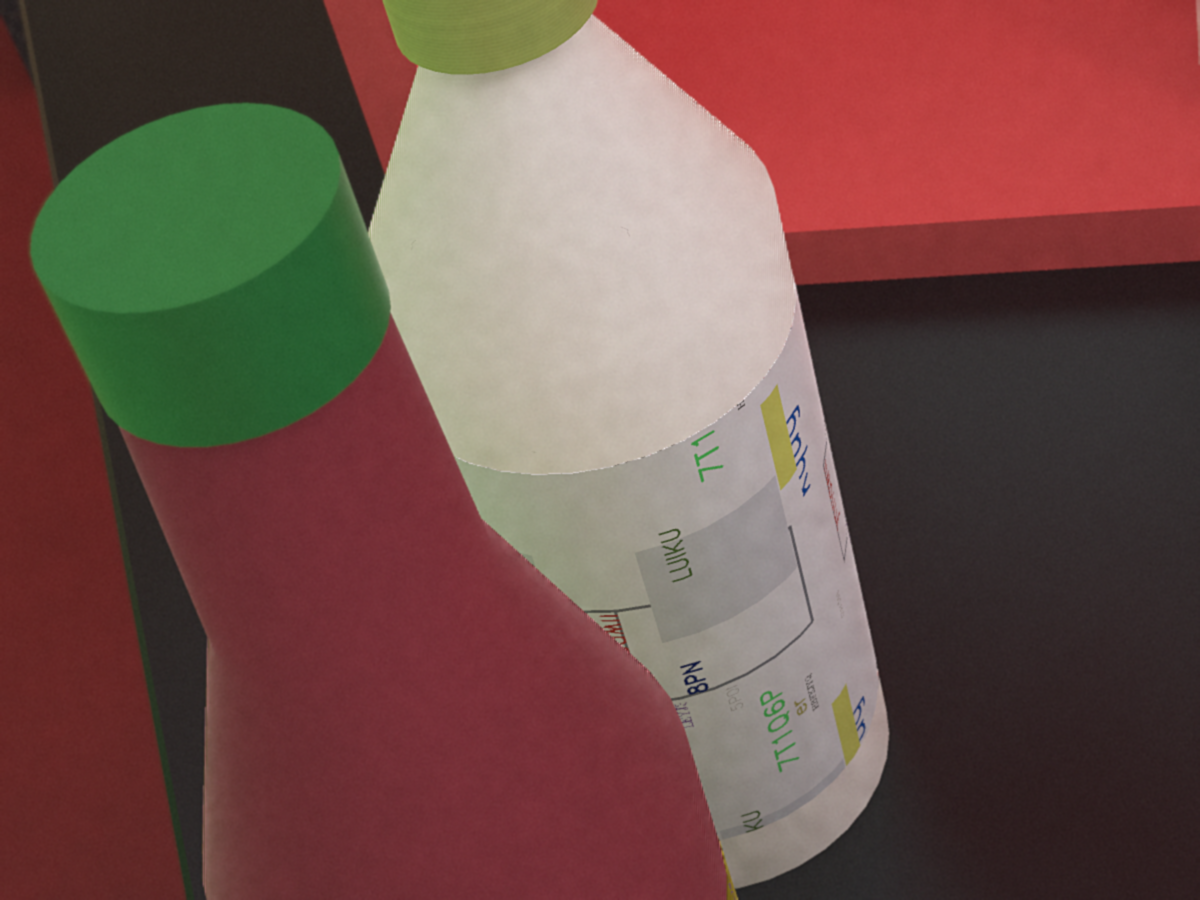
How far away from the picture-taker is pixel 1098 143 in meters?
0.54

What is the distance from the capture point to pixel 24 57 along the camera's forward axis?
6.218ft

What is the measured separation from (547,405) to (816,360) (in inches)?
7.35

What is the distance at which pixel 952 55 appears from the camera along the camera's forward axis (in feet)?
1.89

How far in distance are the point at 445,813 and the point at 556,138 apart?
0.12m

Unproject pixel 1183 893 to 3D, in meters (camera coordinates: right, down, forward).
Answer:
(0.100, 0.076, 0.419)

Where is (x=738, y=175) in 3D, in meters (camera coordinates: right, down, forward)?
(0.021, -0.041, 0.366)

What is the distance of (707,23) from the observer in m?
0.61

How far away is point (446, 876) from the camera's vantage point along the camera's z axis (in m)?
0.26

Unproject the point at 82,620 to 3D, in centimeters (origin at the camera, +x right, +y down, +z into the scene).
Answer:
(-31.5, 10.4, 148.6)

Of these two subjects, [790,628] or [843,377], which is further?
[843,377]

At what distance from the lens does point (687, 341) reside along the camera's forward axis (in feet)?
1.17

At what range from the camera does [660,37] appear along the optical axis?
60.7 cm

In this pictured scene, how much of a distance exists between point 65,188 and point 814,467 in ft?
0.61

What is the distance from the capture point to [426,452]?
244 millimetres

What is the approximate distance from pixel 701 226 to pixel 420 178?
0.136 ft

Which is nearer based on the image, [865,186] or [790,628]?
[790,628]

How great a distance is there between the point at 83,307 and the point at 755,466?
0.18 meters

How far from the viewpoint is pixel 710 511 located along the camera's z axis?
37.8 cm

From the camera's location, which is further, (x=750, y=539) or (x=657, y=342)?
(x=750, y=539)

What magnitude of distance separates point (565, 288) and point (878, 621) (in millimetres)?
152

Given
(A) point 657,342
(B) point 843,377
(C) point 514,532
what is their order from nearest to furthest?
(A) point 657,342 → (C) point 514,532 → (B) point 843,377

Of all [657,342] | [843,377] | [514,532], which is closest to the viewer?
[657,342]
